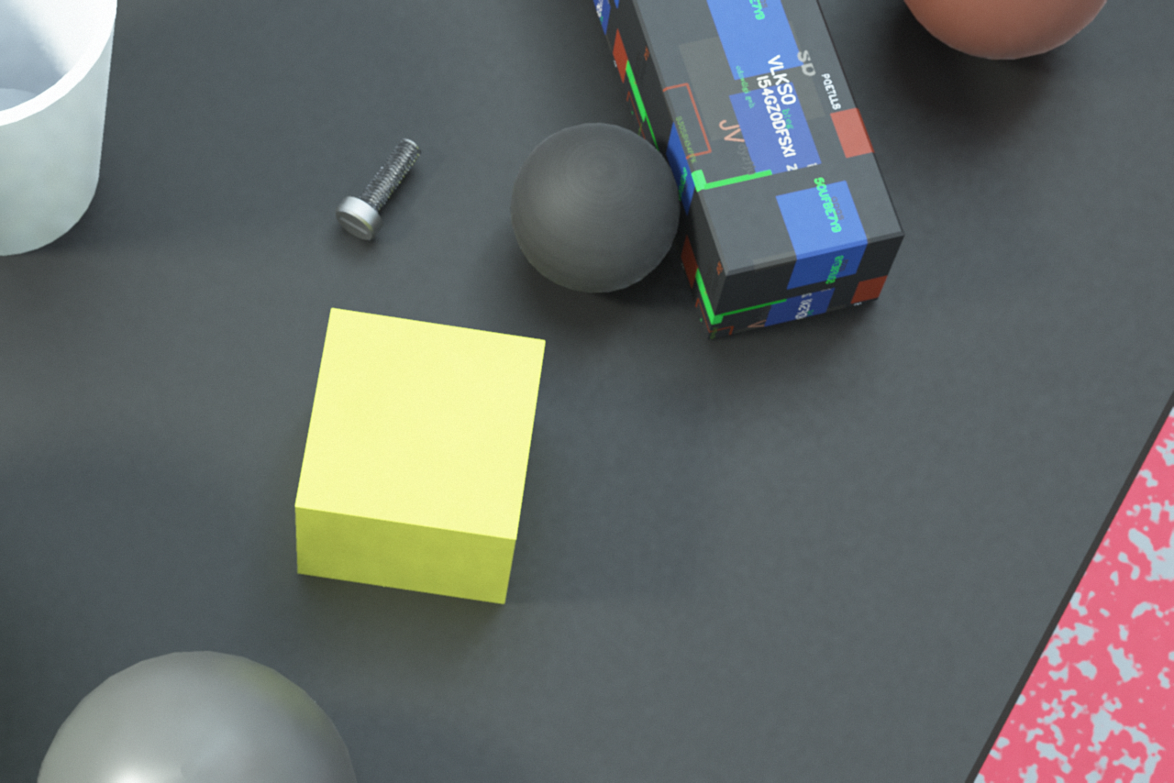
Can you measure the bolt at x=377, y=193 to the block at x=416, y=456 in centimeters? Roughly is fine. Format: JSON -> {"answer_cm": 9}
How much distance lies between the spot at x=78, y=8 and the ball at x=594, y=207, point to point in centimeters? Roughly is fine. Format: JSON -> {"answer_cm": 12}
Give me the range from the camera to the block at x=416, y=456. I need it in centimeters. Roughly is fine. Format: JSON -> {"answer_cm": 59}
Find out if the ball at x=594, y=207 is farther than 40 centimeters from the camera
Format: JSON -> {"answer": true}
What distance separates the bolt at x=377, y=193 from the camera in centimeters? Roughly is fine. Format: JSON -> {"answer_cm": 66}
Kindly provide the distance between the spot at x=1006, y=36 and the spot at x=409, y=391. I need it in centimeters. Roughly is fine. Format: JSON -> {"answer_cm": 17}
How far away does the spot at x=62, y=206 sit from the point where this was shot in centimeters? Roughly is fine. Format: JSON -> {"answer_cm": 64}
